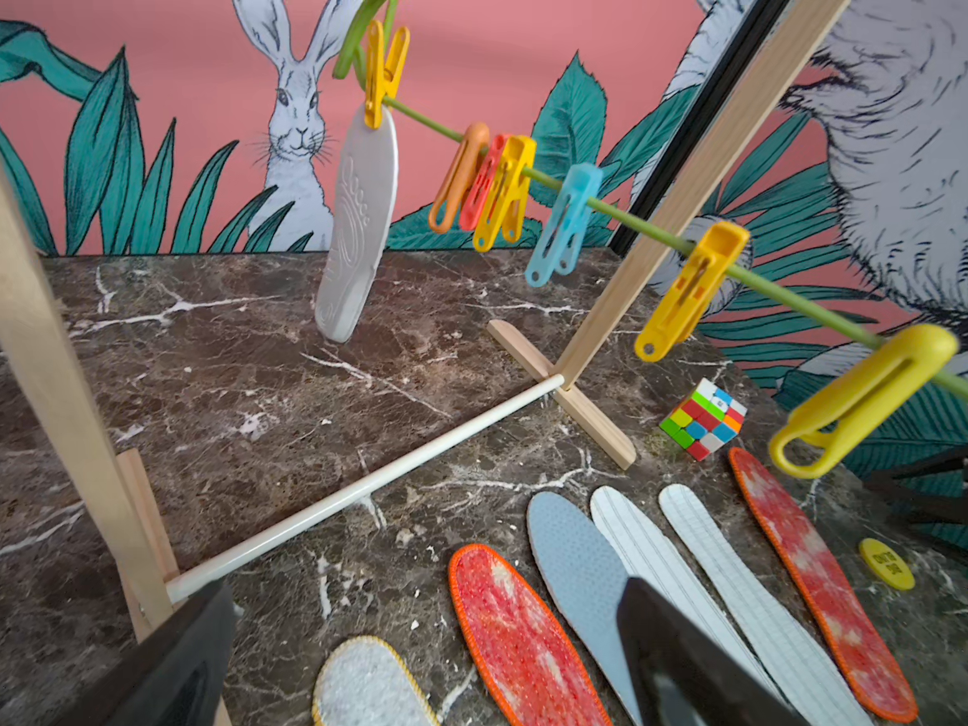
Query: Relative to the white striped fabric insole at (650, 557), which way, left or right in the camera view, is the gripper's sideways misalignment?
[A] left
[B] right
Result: A
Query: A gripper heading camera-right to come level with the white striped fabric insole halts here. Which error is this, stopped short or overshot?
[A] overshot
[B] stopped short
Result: B
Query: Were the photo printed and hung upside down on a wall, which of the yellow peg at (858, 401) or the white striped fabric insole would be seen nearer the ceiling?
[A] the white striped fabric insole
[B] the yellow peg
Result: A
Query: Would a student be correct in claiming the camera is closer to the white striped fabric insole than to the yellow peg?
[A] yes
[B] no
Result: B
